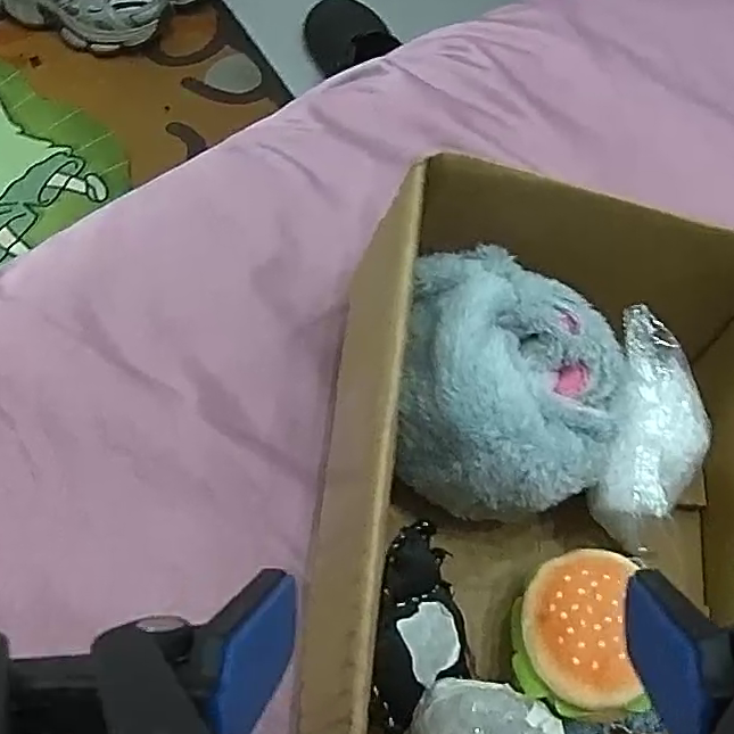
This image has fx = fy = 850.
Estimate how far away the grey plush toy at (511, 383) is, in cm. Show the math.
Physical size ≈ 8.6 cm
Edge pixels: (496, 519), (524, 268)
Apparent size = √((524 - 496)² + (519 - 268)²) = 253 px
Depth = focal length × physical size / apparent size = 850 × 8.6 / 253 = 28.9 cm
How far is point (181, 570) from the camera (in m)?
0.270
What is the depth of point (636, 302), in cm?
32.6
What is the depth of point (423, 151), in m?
0.388
